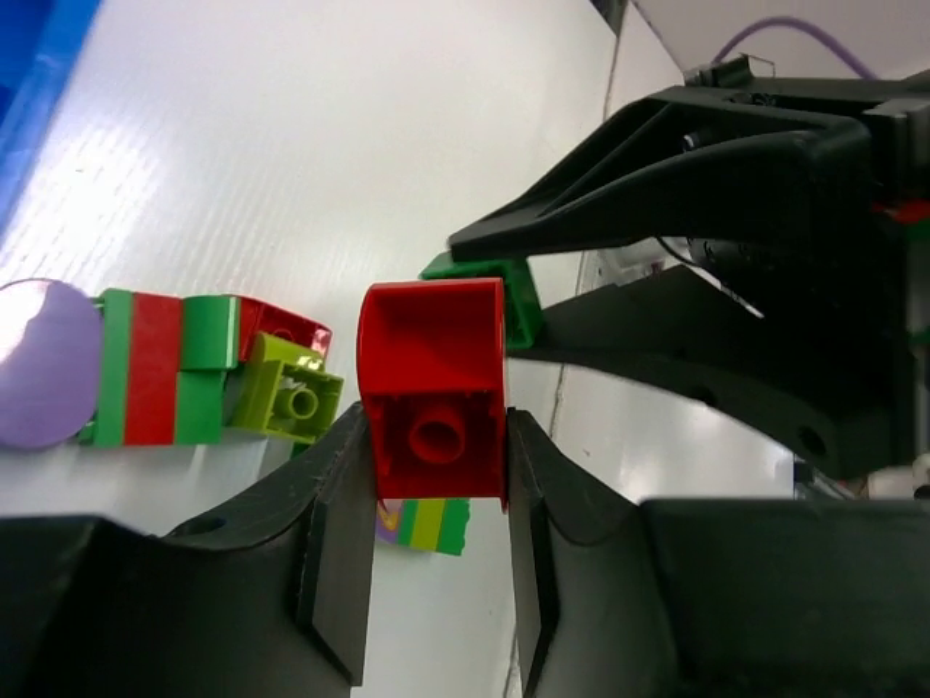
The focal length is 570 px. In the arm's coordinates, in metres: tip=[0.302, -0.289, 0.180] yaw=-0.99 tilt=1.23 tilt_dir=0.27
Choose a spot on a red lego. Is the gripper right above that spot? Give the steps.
Red lego: pixel (430, 335)
Where the gripper would land: (444, 420)
Gap right in the image: about -0.015 m
Gap up in the image: about 0.017 m
Image right, in the arm's axes = (cos(yaw), sin(yaw)) = (cos(-0.99), sin(-0.99)) = (0.549, -0.836)
Image up, in the arm's axes = (-sin(yaw), cos(yaw)) = (0.836, 0.549)
Move = gap right * image right + gap up * image up = -0.015 * (0.549, -0.836) + 0.017 * (0.836, 0.549) = (0.006, 0.022) m
New position = tip + move = (0.302, -0.289) + (0.006, 0.022) = (0.308, -0.267) m
Distance to move = sqrt(0.006^2 + 0.022^2) = 0.023 m
Lined up (within 0.02 m)? 0.023 >= 0.02, so no
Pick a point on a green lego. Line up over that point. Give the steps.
Green lego: pixel (288, 400)
Where the gripper would land: (444, 420)
Gap right in the image: about 0.005 m, after correcting for the viewing angle (in raw pixels, the point is left of the landing spot)
Gap up in the image: about 0.021 m
Image right, in the arm's axes = (cos(yaw), sin(yaw)) = (cos(-0.99), sin(-0.99)) = (0.549, -0.836)
Image up, in the arm's axes = (-sin(yaw), cos(yaw)) = (0.836, 0.549)
Move = gap right * image right + gap up * image up = 0.005 * (0.549, -0.836) + 0.021 * (0.836, 0.549) = (0.020, 0.007) m
New position = tip + move = (0.302, -0.289) + (0.020, 0.007) = (0.322, -0.282) m
Distance to move = sqrt(0.020^2 + 0.007^2) = 0.021 m
Lined up before moving (within 0.02 m)? 0.021 >= 0.02, so no
